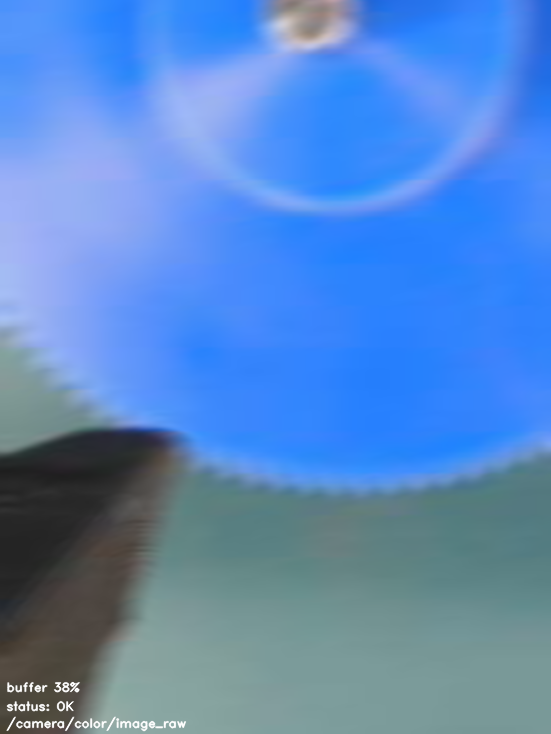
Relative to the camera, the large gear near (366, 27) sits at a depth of 10in.
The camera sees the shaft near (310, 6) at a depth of 10in.
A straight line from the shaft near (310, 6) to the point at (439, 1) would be 1in long.
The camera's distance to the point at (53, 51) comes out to 11in.
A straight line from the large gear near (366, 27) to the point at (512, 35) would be 1in long.
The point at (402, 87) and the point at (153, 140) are 2in apart.
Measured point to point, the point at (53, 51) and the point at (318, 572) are 5in apart.
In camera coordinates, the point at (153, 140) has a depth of 11in.
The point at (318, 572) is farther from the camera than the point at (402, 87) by 3in.
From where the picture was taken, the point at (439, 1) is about 10in away.
